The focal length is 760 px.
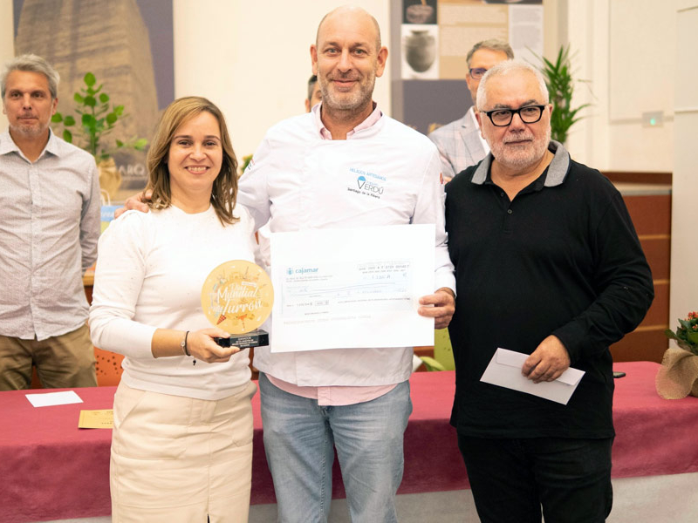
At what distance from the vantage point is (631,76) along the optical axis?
265 inches

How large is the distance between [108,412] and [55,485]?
0.27 m

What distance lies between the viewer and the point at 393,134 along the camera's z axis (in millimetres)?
2047

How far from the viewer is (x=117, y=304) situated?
180 centimetres

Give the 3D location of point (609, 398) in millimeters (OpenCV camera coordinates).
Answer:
(673, 355, 1972)

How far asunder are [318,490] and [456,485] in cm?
56

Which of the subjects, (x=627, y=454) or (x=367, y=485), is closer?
(x=367, y=485)

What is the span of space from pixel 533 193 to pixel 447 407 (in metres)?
0.81

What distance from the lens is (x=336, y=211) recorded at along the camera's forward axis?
1.99 m

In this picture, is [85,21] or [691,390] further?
[85,21]

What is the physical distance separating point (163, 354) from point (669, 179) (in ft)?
16.9

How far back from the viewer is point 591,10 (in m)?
6.87

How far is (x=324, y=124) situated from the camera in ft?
6.85

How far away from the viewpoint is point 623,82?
682 centimetres

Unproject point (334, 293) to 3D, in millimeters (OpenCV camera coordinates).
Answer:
(-37, 81, 1953)

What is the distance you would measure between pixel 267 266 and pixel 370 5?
486 centimetres

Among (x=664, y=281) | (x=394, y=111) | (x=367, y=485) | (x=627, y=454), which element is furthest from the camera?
(x=394, y=111)

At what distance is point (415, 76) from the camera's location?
6.56 meters

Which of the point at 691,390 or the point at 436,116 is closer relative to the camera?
the point at 691,390

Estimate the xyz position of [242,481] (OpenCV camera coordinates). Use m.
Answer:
(-0.27, 0.55, 1.91)

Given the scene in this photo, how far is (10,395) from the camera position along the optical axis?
102 inches

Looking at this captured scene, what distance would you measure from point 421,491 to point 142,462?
36.7 inches

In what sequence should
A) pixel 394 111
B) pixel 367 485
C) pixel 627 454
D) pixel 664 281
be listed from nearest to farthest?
pixel 367 485
pixel 627 454
pixel 664 281
pixel 394 111
